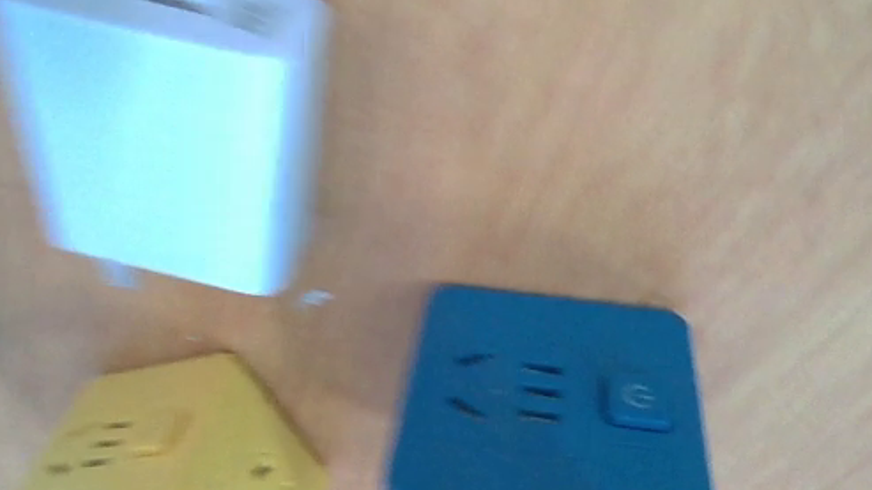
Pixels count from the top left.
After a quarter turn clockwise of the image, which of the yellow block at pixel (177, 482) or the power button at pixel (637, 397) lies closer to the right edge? the power button
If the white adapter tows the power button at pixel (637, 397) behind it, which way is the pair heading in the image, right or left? left
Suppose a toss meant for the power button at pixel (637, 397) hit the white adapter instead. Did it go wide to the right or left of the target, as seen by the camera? left
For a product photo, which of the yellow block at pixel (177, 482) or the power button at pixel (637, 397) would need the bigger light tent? the yellow block
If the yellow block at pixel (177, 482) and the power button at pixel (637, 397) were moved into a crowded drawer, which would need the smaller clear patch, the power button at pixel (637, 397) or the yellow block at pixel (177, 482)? the power button
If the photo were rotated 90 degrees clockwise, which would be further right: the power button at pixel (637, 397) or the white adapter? the white adapter
